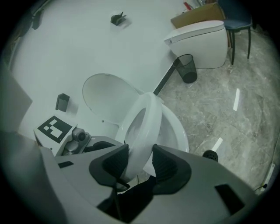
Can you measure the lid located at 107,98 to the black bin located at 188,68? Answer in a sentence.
The direct distance between the lid located at 107,98 and the black bin located at 188,68 works out to 78.0 cm.
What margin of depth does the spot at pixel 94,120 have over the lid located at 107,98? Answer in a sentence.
With the lid located at 107,98 set to zero depth, the spot at pixel 94,120 sits at 28.1 cm.
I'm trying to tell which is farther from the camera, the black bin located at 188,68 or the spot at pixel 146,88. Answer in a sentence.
Of the black bin located at 188,68 and the spot at pixel 146,88, the one sitting further away is the spot at pixel 146,88.
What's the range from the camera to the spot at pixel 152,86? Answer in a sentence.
Seen from the camera, the spot at pixel 152,86 lies at a depth of 88.4 cm.
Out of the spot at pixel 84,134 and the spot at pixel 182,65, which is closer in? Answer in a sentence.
Between the spot at pixel 84,134 and the spot at pixel 182,65, the one that comes first in depth is the spot at pixel 84,134.
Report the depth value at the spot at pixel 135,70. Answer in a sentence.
The distance from the camera to the spot at pixel 135,70 is 70.3 cm.
